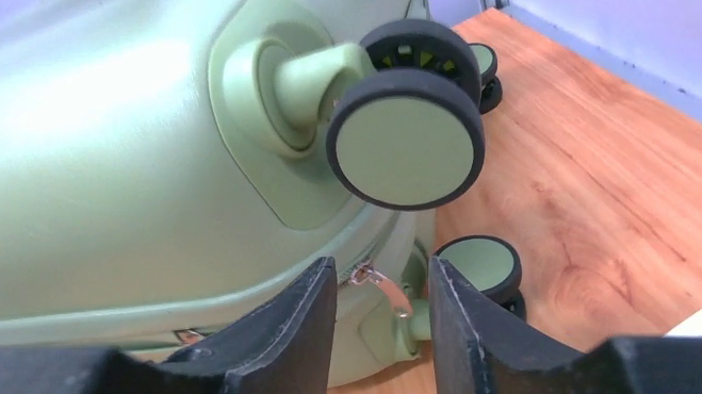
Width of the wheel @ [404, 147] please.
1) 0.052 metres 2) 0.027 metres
1) 0.052 metres
